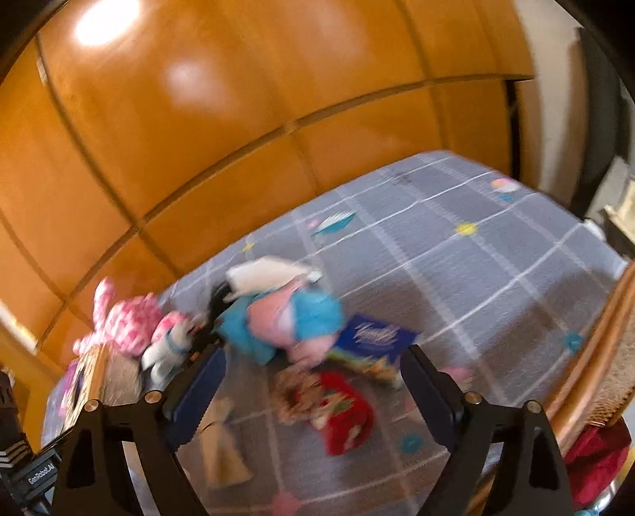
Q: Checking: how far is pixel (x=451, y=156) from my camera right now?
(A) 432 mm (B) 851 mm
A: A
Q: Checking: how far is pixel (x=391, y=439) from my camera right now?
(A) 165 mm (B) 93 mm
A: A
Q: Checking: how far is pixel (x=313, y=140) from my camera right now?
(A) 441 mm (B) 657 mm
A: A
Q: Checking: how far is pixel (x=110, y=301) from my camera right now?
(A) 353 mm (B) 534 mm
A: A
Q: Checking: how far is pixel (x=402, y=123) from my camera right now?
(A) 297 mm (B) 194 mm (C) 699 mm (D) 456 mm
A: D
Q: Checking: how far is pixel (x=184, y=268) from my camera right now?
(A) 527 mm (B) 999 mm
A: A
